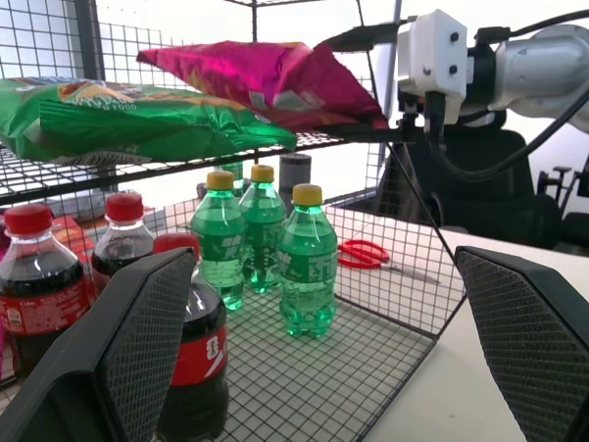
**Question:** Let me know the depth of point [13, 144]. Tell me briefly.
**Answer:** Along the camera's viewing axis, point [13, 144] is 7.2 inches out.

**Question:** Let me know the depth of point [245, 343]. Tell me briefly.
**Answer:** Along the camera's viewing axis, point [245, 343] is 15.8 inches out.

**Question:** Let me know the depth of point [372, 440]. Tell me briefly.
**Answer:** Along the camera's viewing axis, point [372, 440] is 11.6 inches out.

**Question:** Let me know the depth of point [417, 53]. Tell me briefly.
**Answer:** Along the camera's viewing axis, point [417, 53] is 10.3 inches out.

